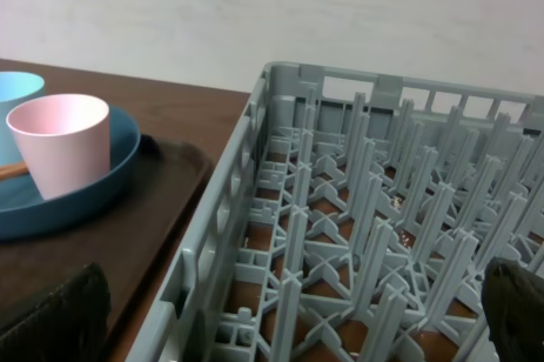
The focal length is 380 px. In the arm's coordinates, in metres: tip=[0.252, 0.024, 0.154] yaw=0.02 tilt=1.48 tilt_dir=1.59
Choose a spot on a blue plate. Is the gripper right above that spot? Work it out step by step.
Blue plate: pixel (1, 210)
Going straight down, the gripper lands: below the image
Offset right in the image ≈ -0.195 m
Offset up in the image ≈ 0.146 m
Image right, in the arm's axes = (cos(yaw), sin(yaw)) = (cos(0.02), sin(0.02)) = (1.000, 0.020)
Image up, in the arm's axes = (-sin(yaw), cos(yaw)) = (-0.020, 1.000)
Move = offset right · image right + offset up · image up = -0.195 · (1.000, 0.020) + 0.146 · (-0.020, 1.000) = (-0.198, 0.142) m
New position = tip + move = (0.252, 0.024) + (-0.198, 0.142) = (0.054, 0.166) m
Length of the move = √((-0.198)² + 0.142²) = 0.244 m
Lined up (within 0.02 m)? 0.244 ≥ 0.02, so no
